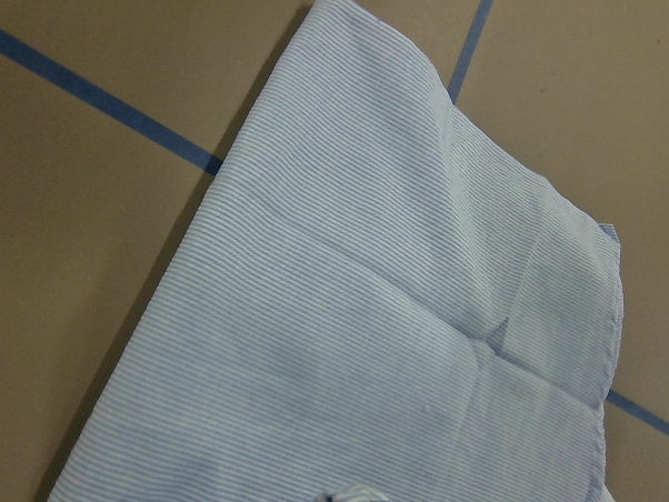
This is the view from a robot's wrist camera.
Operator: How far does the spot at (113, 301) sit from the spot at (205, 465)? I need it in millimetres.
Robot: About 94 mm.
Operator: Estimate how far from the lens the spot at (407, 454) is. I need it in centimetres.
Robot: About 31.6 cm.
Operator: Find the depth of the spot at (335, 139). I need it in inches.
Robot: About 12.1 in.
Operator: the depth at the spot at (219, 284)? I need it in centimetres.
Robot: About 27.1 cm.
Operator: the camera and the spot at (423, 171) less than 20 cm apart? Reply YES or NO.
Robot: NO.
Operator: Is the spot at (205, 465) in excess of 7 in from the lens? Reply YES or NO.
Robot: YES.
